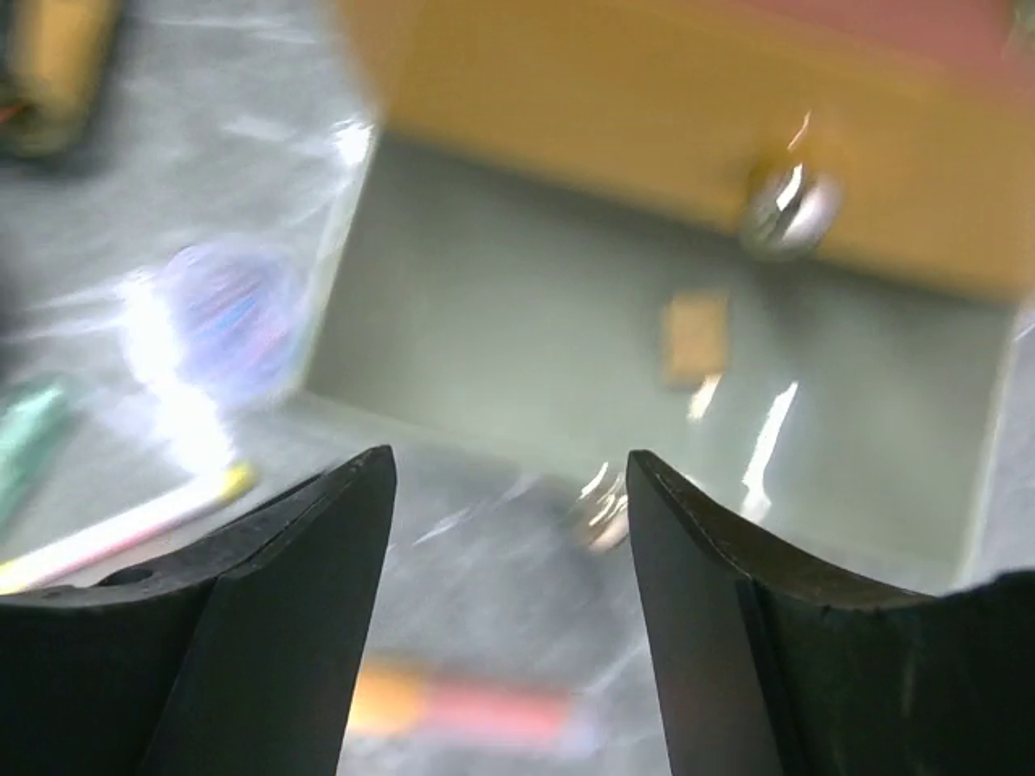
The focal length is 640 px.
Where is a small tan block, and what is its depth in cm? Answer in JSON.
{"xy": [696, 316], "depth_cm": 28.4}
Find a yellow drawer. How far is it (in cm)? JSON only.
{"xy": [652, 104], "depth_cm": 13.5}
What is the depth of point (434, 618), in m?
0.265
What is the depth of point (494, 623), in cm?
26.8
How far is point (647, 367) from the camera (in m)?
0.282
